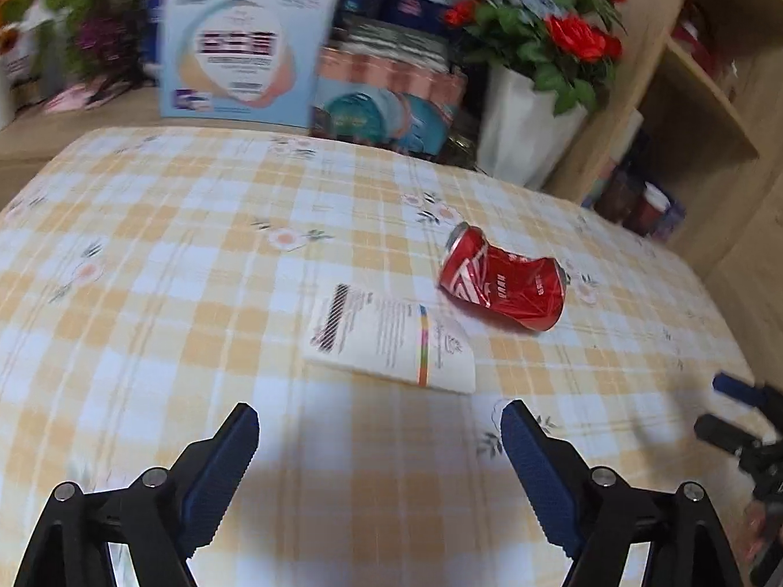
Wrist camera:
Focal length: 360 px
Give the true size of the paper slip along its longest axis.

About 4.3 in

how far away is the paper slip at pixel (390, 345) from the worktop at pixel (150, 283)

About 7.0 in

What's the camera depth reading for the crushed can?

About 10.0 in

